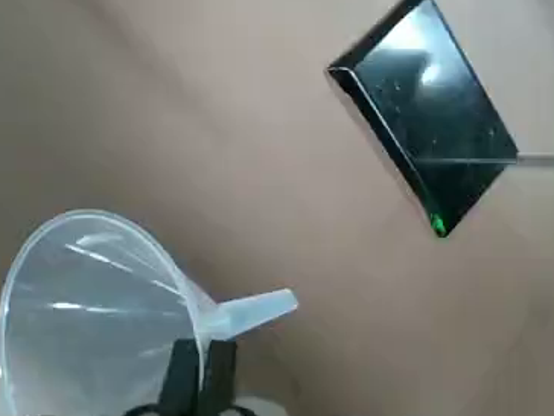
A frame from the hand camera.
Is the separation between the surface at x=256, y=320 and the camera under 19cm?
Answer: No.
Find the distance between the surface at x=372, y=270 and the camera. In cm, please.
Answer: Close to 56.5cm.
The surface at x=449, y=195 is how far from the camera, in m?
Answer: 0.593m from the camera.
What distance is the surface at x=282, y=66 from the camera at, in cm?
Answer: Looks like 50.3cm.
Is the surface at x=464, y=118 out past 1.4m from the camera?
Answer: No.
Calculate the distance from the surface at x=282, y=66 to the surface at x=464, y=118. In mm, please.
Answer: Around 203mm, point to point.
